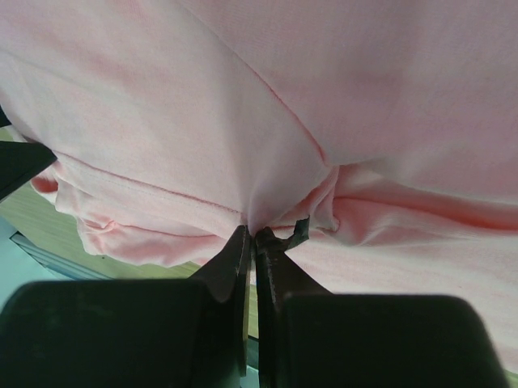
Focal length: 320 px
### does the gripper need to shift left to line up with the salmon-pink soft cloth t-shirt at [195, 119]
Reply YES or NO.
YES

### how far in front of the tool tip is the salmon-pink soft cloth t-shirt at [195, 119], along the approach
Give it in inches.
About 0.6 in, forward only.

